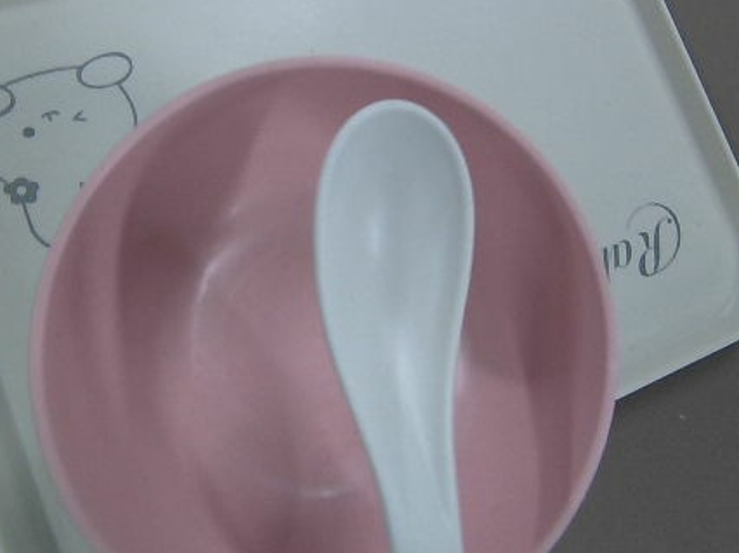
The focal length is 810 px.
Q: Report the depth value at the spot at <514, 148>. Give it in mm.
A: 200 mm
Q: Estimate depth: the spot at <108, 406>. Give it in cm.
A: 20.0 cm
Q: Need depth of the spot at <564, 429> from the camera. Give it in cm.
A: 20.5 cm
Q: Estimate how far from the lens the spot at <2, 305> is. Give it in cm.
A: 26.8 cm
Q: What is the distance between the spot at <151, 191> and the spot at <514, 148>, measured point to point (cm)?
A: 9.1 cm
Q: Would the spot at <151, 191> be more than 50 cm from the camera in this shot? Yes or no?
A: no
